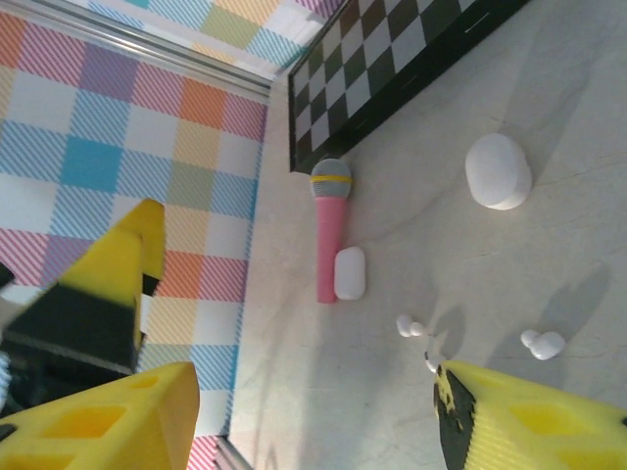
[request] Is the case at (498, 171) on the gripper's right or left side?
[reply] right
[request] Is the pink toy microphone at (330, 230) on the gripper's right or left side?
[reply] right
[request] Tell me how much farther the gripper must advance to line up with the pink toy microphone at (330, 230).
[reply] about 35.6 cm
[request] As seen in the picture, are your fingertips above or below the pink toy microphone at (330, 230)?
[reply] below
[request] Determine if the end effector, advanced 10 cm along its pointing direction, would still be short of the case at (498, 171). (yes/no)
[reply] yes
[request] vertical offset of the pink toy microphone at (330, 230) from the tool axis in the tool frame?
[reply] 12.8 cm down
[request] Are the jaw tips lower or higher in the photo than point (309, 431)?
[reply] higher
